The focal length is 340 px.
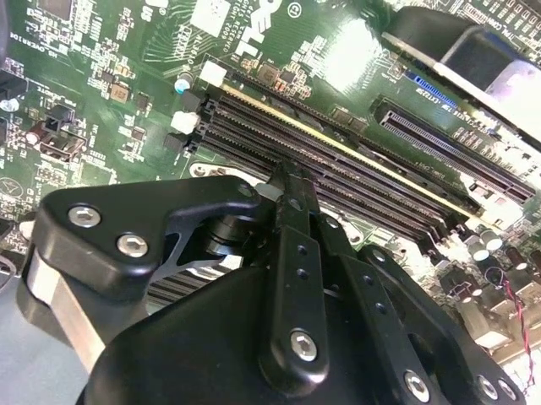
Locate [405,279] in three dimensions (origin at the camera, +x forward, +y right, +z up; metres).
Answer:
(0.108, 0.044, -0.026)

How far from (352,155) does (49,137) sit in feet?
0.447

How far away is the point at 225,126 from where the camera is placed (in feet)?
0.487

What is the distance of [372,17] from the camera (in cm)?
12.4

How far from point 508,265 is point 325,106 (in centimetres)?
15.4

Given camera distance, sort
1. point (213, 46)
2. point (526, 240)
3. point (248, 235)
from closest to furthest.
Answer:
point (248, 235)
point (213, 46)
point (526, 240)

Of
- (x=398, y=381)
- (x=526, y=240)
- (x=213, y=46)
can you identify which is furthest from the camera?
(x=526, y=240)

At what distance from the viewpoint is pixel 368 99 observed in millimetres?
143

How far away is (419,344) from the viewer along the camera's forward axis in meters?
0.094

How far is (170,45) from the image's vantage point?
0.132 m

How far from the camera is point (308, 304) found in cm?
7.3

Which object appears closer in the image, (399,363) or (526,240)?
(399,363)

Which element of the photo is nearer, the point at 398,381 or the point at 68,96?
the point at 398,381

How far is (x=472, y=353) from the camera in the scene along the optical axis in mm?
86

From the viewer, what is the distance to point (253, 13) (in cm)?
12.5

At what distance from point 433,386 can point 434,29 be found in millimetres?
78

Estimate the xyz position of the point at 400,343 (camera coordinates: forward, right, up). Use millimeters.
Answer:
(73, 29, -32)

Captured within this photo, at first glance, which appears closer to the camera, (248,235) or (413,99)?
(248,235)

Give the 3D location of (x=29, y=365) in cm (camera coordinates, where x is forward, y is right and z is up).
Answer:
(17.6, -12.7, -8.8)

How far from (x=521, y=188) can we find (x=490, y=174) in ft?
0.066

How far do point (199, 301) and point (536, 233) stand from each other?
202 millimetres

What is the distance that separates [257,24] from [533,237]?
189 mm

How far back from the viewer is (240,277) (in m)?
0.081
